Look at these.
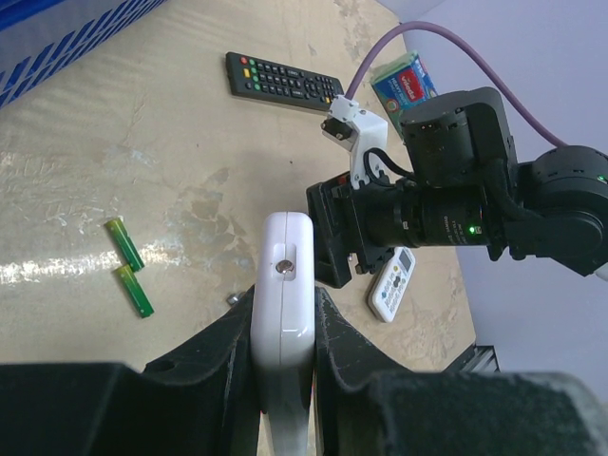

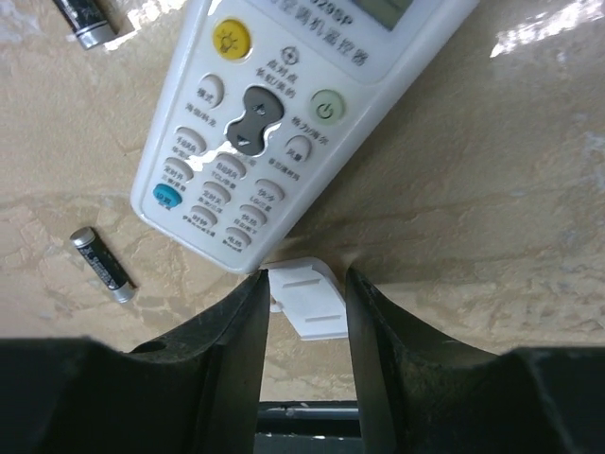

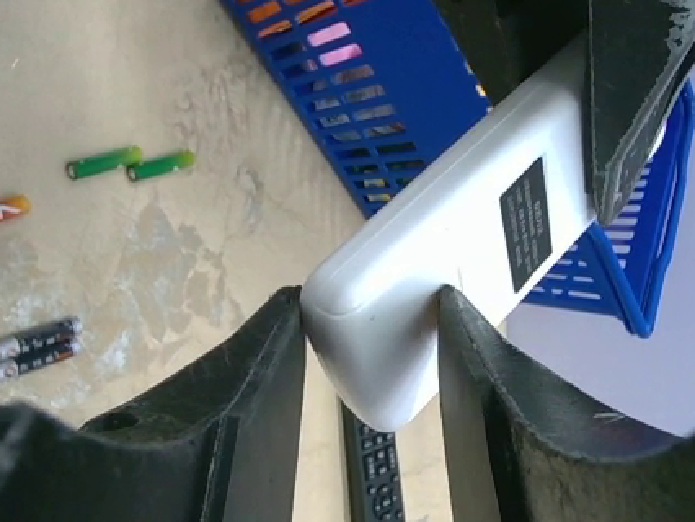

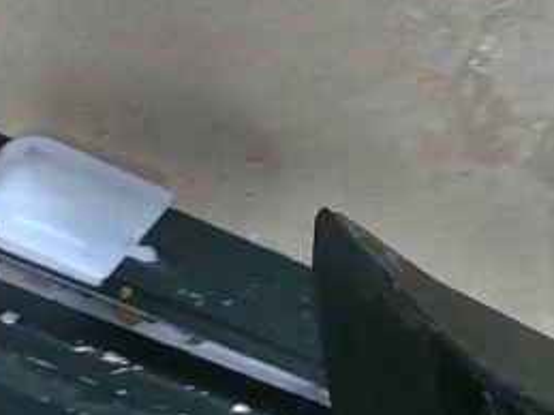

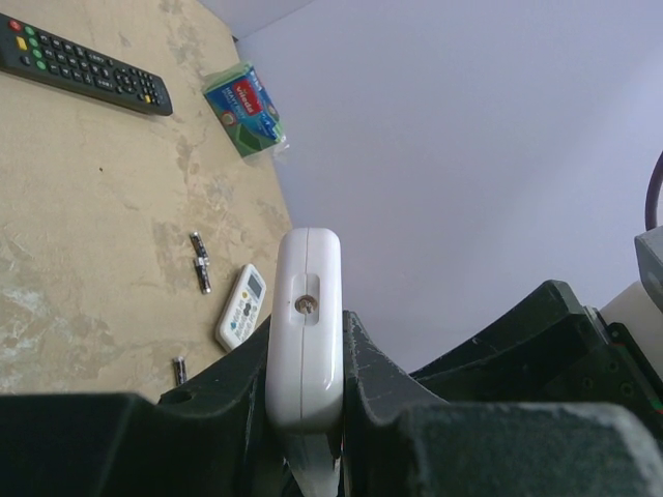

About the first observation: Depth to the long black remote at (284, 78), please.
Depth: 44.2 cm.
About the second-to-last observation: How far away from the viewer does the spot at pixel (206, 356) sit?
I'd say 20.5 cm.
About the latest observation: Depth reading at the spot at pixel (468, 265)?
74.6 cm or so.
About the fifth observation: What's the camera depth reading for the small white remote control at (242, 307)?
It's roughly 49.6 cm from the lens.
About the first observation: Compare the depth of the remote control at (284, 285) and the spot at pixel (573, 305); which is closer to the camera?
The remote control at (284, 285), it seems.
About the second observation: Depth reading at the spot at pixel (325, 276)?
Close to 14.5 cm.
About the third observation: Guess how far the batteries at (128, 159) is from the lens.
It's 37.4 cm away.
